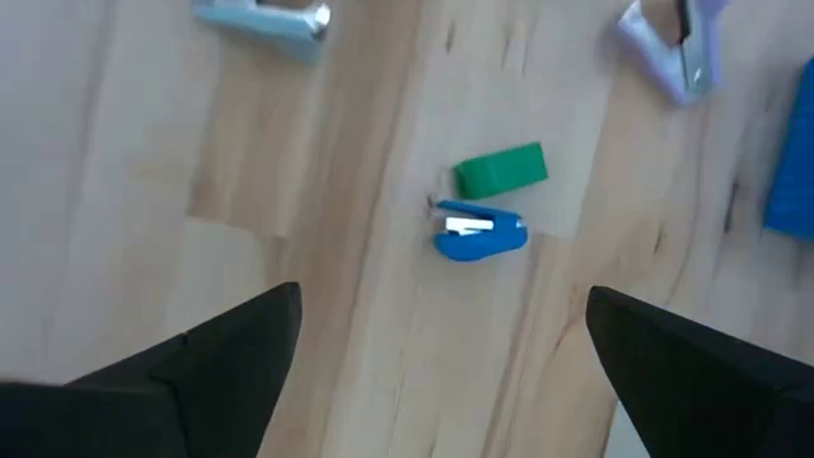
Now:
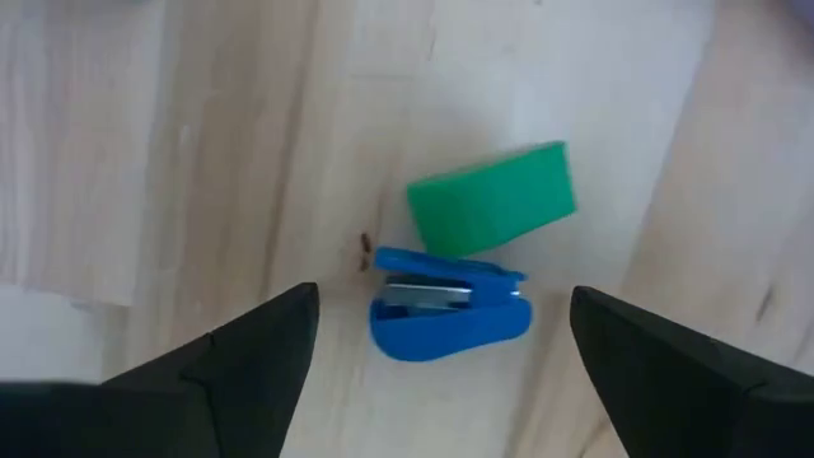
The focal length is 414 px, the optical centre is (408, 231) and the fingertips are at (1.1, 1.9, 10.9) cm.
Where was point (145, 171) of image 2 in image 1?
[303, 162]
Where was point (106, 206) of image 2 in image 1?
[279, 179]
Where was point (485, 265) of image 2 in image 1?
[499, 209]
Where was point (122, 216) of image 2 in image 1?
[288, 185]
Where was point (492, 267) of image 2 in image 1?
[504, 208]
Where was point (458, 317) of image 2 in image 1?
[486, 235]
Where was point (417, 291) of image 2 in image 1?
[463, 221]
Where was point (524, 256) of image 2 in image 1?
[520, 205]
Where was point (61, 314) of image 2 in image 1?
[246, 244]
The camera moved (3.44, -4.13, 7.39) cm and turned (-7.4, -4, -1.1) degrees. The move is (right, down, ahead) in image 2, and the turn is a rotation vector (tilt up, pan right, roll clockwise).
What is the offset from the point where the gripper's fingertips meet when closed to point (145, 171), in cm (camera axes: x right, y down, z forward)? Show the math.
In image 1: (303, 162)
Lens distortion: small
With the camera's turn undone = (303, 162) rotated by (7.4, 4, 1.1) degrees = (332, 105)
Parallax in x = 332 − 145 = 187 px
Pixels from centre = 332 − 408 = -76 px
Depth = (focal length × move right − pixels from centre × move ahead) ÷ parallax = (414 × 3.44 − (-76) × 7.39) ÷ 187 = (1424.16 − (-561.64)) ÷ 187 = 1985.8 ÷ 187 = 10.6 cm
Right of the camera = (x − centre x) × depth ÷ focal length = (145 − 408) × 10.6 ÷ 414 = -6.7 cm
Down from the camera = (y − centre y) × depth ÷ focal length = (171 − 231) × 10.6 ÷ 414 = -1.5 cm
Offset = (right, down, depth) − fingertips = (-6.7, -1.5, 10.6) − (1.1, 1.9, 10.9) = (-7.8, -3.4, -0.3) cm
Would the fingertips close on that exact spot? no
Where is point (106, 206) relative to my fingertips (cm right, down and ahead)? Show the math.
In image 1: (279, 179)
Lens distortion: small
With the camera's turn undone = (279, 179) rotated by (7.4, 4, 1.1) degrees = (309, 123)
Parallax in x = 309 − 106 = 203 px
Pixels from centre = 309 − 408 = -99 px
Depth = (focal length × move right − pixels from centre × move ahead) ÷ parallax = (414 × 3.44 − (-99) × 7.39) ÷ 203 = (1424.16 − (-731.61)) ÷ 203 = 2155.77 ÷ 203 = 10.6 cm
Right of the camera = (x − centre x) × depth ÷ focal length = (106 − 408) × 10.6 ÷ 414 = -7.7 cm
Down from the camera = (y − centre y) × depth ÷ focal length = (206 − 231) × 10.6 ÷ 414 = -0.6 cm
Offset = (right, down, depth) − fingertips = (-7.7, -0.6, 10.6) − (1.1, 1.9, 10.9) = (-8.8, -2.5, -0.3) cm
Would the fingertips close on that exact spot? no
